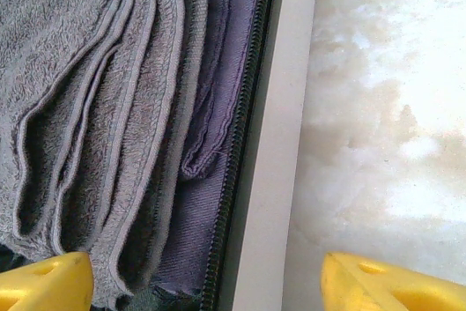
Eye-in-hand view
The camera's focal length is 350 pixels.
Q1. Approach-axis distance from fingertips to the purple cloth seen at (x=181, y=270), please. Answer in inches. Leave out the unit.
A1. 1.9

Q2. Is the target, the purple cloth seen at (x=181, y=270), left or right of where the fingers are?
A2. left

